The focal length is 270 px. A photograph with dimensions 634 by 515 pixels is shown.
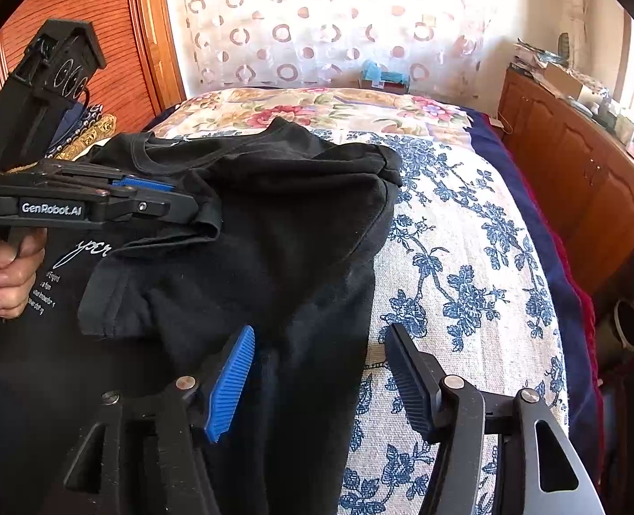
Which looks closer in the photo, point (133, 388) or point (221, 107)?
point (133, 388)

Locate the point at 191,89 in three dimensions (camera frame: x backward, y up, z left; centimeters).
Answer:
(-174.6, 133.3, 100.9)

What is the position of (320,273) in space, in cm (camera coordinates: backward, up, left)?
(-12.3, -0.7, -0.2)

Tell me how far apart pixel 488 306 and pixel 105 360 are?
0.663 ft

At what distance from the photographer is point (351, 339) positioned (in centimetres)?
11.4

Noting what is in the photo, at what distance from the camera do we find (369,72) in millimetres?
1431

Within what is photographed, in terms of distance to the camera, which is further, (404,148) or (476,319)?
(404,148)

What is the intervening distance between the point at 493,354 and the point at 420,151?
180mm

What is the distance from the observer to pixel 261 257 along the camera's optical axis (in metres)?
0.139

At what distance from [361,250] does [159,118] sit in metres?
1.328

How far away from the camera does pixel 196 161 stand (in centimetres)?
20.9

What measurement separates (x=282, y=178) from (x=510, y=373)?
0.530ft

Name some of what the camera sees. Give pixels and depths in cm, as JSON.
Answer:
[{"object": "blue-flowered white bedspread", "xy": [455, 268], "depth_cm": 14.0}]

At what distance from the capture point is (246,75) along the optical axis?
162.5 centimetres

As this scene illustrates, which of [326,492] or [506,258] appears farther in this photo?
[506,258]

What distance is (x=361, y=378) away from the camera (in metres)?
0.107

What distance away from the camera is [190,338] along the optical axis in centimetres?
11.4

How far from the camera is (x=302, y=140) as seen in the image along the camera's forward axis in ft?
0.677
